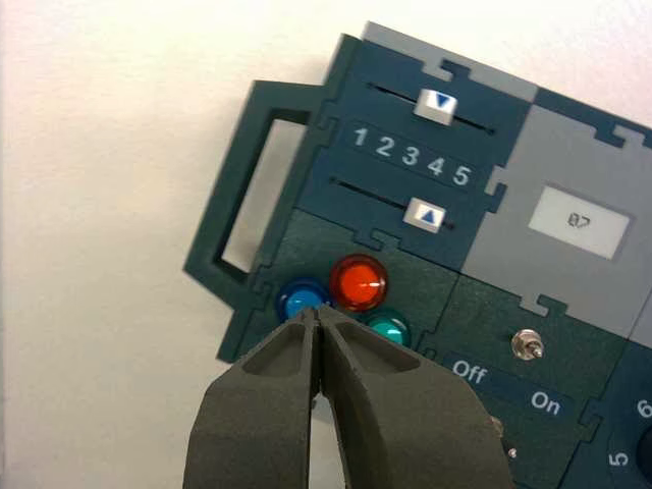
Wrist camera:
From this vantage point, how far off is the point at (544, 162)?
About 9.3 in.
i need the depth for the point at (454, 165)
About 9.2 in.
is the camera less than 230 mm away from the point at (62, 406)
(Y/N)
N.
